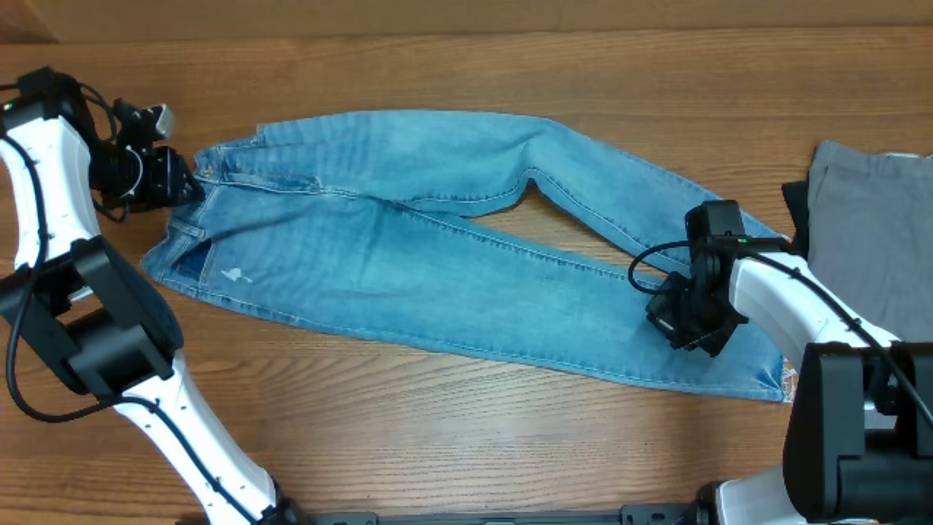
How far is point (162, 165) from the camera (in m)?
0.799
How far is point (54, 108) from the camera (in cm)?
62.9
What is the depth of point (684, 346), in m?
0.834
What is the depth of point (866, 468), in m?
0.450
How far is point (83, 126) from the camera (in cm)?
67.2
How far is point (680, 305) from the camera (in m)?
0.797
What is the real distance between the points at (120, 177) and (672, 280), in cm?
67.1
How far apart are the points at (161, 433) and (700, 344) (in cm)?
60.1
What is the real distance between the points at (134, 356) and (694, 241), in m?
0.586
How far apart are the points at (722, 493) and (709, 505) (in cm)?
4.1
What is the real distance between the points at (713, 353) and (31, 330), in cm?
70.4
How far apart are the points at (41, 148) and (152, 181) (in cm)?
19.6
